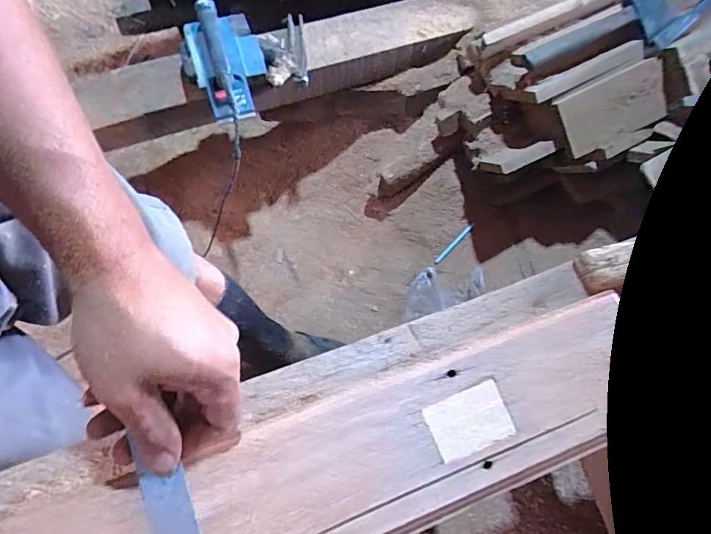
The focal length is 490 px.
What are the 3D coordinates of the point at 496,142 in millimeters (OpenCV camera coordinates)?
(274, -243, 959)

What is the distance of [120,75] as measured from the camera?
1.01 metres

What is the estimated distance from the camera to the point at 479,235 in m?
1.08

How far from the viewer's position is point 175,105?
962 mm

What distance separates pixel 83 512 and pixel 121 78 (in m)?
0.93

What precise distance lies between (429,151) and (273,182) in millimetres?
427

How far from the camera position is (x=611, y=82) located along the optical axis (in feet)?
2.61

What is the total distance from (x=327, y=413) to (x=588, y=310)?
0.21m

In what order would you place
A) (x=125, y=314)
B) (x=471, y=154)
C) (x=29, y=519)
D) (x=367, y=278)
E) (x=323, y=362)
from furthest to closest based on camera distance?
(x=367, y=278), (x=471, y=154), (x=323, y=362), (x=29, y=519), (x=125, y=314)

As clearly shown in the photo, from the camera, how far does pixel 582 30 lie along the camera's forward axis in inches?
31.47

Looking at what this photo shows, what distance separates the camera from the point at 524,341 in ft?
1.17

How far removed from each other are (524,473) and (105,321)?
10.77 inches

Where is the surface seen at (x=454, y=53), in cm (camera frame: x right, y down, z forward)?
(20.2, -43.6, 100.7)

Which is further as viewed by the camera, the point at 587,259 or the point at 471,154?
the point at 471,154

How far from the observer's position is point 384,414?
33.3cm

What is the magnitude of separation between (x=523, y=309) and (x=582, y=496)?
62.3 centimetres

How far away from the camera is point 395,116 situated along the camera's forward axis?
3.829 feet

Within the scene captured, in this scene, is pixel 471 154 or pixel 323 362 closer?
pixel 323 362

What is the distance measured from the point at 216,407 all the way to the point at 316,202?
97.0cm

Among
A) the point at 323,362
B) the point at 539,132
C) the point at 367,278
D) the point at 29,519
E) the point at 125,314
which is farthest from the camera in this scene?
the point at 367,278

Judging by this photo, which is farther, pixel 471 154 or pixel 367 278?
pixel 367 278

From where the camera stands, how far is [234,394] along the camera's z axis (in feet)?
0.96

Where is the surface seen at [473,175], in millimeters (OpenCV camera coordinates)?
(248, -193, 1036)
